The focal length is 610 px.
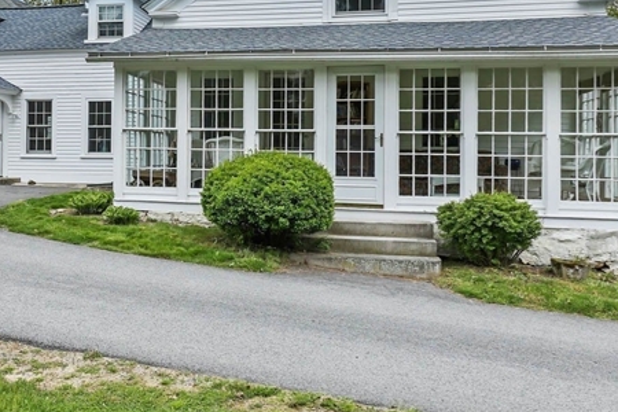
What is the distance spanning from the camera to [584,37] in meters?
9.92

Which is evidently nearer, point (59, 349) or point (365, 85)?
point (59, 349)

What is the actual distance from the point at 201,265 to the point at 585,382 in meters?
4.90

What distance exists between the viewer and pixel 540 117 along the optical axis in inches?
420

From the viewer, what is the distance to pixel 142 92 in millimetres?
11436

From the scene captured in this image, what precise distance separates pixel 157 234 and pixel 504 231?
5245 millimetres

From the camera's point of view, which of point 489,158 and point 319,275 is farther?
point 489,158

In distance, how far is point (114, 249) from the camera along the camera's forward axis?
910 centimetres

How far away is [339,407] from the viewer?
14.7 feet

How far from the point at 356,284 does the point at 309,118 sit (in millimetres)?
3752

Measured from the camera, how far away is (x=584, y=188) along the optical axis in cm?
1040

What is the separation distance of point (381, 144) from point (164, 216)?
13.2ft

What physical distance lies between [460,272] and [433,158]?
2.28m

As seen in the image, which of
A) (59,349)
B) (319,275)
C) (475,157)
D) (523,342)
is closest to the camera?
(59,349)

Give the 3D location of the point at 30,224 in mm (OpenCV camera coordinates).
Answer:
(-4799, 311, 10069)

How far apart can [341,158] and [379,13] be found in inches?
122

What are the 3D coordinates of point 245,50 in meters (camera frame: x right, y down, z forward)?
(-1.11, -2.68, 10.15)

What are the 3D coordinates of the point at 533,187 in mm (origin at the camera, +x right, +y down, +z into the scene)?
(3575, -363, 10534)

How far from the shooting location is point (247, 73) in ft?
34.6

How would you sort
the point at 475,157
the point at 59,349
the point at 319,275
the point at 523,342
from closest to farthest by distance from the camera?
the point at 59,349, the point at 523,342, the point at 319,275, the point at 475,157

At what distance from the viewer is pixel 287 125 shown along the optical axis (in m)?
10.9

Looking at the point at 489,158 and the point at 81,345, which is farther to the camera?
the point at 489,158

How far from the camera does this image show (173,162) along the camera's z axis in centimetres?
1120
